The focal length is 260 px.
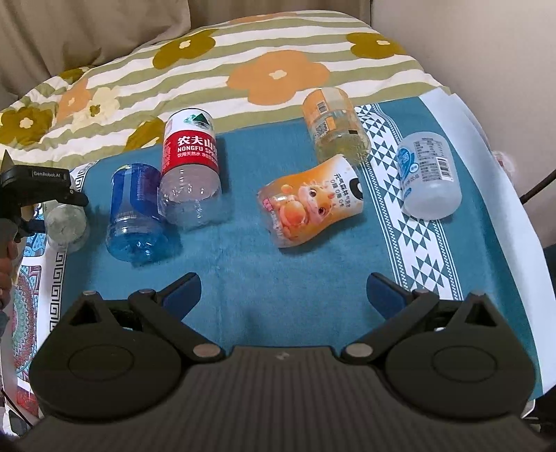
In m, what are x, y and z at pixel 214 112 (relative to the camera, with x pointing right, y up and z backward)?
(-0.169, 0.259, -0.612)

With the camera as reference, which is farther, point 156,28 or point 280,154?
point 156,28

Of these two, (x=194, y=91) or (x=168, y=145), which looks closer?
(x=168, y=145)

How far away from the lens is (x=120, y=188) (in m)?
0.22

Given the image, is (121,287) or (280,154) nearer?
(121,287)

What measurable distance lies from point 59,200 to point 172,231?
136 mm

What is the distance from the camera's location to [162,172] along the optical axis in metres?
0.23

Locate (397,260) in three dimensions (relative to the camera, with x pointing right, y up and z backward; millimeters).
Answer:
(110, -44, -225)

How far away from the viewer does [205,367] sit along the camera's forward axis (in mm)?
49

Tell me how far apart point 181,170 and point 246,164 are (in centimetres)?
8.8

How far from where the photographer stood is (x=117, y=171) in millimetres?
227

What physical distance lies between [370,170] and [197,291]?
0.736 feet

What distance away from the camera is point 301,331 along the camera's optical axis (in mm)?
205

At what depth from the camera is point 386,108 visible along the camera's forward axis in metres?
0.33

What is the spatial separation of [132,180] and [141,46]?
114.4 centimetres

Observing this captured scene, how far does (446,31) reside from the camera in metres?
0.58

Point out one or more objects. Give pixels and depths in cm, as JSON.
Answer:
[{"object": "cloth", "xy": [278, 271], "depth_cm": 23.1}]

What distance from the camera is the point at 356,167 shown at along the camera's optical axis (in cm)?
27.7
